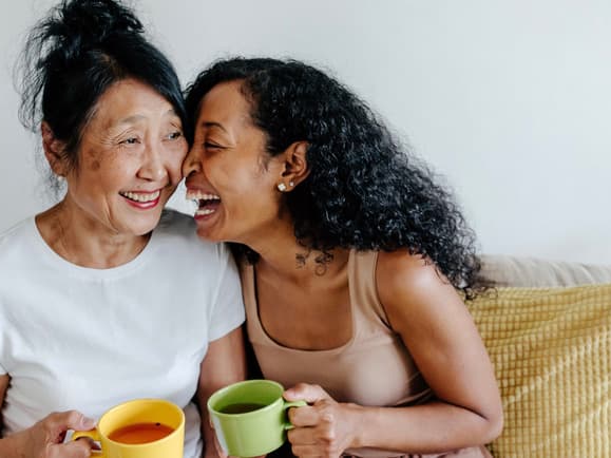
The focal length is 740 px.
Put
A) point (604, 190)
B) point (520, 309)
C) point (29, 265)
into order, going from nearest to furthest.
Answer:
1. point (29, 265)
2. point (520, 309)
3. point (604, 190)

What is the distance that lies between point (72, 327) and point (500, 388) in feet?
2.93

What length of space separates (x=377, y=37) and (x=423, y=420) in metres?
1.00

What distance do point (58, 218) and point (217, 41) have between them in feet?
2.41

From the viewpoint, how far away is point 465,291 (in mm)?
1616

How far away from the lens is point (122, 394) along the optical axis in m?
1.35

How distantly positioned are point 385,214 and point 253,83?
34 cm

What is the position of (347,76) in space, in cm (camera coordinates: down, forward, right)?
(-40, 193, 11)

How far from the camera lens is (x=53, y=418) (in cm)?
112

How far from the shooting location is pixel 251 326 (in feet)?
4.95

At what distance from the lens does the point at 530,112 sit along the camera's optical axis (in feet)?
6.52

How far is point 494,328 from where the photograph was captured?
1.65 metres

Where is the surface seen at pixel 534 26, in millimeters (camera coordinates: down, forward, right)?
(-512, 1920, 578)

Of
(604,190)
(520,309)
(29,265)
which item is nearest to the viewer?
(29,265)

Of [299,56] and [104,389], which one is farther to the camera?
[299,56]

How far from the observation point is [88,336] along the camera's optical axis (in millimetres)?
1332

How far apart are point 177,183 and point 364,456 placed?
64cm

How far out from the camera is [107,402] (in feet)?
4.42

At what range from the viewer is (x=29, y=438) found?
117 cm

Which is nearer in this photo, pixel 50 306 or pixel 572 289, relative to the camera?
pixel 50 306

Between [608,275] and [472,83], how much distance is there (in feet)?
1.92

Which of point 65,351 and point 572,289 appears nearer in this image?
point 65,351

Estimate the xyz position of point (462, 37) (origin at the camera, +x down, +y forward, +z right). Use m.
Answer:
(-0.49, 1.92, 0.40)
